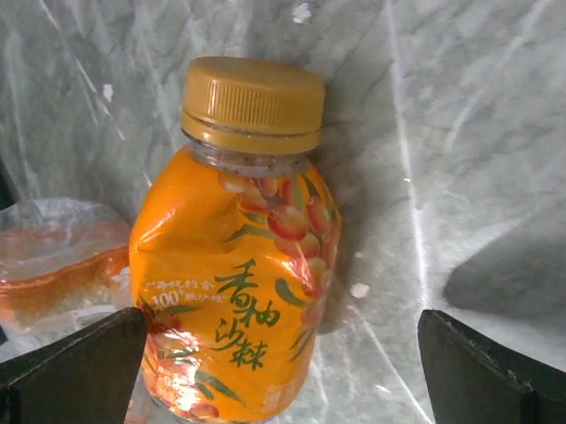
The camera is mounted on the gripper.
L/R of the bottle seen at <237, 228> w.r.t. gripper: left
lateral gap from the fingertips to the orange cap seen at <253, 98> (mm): left: 7
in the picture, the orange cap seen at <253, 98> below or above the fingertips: above
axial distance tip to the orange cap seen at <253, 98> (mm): 30
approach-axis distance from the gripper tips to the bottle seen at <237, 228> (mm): 11
